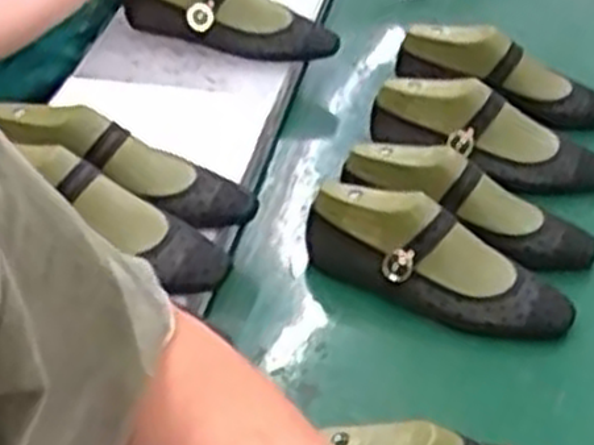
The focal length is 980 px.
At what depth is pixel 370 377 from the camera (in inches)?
38.50

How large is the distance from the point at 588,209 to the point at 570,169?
6.7 centimetres

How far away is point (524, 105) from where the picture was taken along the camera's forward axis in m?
1.208

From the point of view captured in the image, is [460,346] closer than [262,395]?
No

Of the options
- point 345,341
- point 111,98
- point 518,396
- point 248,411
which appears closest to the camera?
point 248,411

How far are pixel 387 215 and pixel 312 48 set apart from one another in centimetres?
39.4

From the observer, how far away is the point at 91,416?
37.2 centimetres

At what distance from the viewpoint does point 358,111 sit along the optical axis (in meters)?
1.308

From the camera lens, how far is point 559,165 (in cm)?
113.1

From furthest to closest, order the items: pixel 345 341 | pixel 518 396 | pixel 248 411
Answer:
pixel 345 341, pixel 518 396, pixel 248 411

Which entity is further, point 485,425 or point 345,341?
point 345,341

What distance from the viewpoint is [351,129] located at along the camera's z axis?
135.6 centimetres

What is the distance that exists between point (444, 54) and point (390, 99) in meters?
0.132

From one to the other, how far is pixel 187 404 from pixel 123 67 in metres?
0.930

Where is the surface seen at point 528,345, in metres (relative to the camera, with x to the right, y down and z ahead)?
(0.222, 0.118, 0.921)

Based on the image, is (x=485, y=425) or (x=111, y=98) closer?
(x=485, y=425)

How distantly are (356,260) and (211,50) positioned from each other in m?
0.419

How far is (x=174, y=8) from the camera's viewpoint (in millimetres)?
1299

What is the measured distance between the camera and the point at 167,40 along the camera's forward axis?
4.284 feet

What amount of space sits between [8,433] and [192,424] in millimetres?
93

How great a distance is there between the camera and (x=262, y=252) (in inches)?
42.96

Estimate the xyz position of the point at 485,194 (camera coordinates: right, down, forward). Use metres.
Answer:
(0.200, -0.030, 1.027)

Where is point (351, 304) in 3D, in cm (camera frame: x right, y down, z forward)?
(5.7, 8.5, 101.7)
